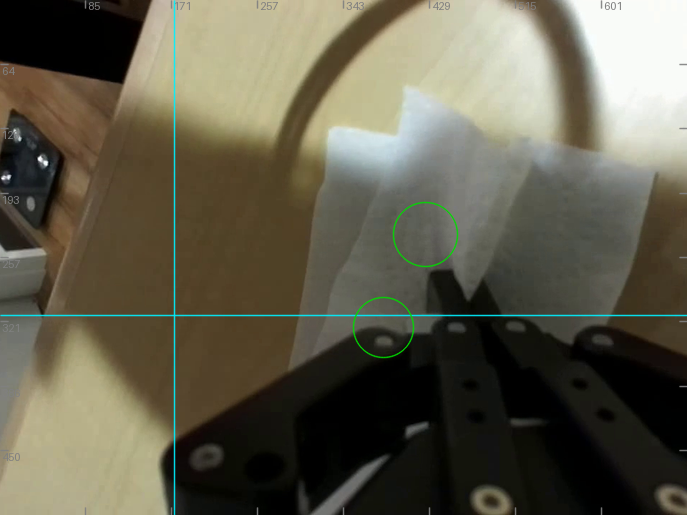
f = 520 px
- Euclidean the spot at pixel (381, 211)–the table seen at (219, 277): 3.7 inches.
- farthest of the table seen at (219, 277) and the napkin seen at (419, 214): The table.
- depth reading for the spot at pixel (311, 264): 8.0 inches.
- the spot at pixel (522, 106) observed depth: 6.4 inches.
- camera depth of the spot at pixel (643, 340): 4.7 inches.
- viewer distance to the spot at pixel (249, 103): 8.7 inches.
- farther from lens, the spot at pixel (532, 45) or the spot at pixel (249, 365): The spot at pixel (249, 365).
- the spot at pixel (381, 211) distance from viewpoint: 7.2 inches.
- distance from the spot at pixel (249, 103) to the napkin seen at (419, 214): 3.7 inches.
